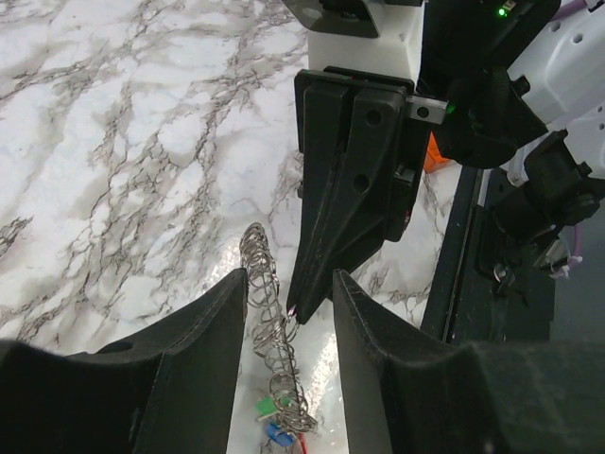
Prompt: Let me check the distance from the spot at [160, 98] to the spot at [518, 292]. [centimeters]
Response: 49.4

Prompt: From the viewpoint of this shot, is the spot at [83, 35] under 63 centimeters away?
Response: Yes

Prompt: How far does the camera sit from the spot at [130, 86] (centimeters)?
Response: 43.1

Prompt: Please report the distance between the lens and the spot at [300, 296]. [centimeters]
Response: 19.7

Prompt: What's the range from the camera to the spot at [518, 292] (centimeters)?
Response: 45.3

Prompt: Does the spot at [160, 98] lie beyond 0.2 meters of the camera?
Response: Yes

